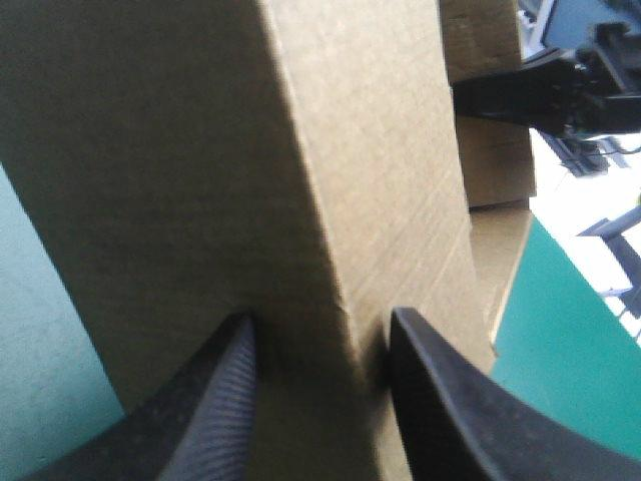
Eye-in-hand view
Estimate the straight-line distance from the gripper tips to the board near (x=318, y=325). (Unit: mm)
The board near (x=318, y=325) is 13mm away.
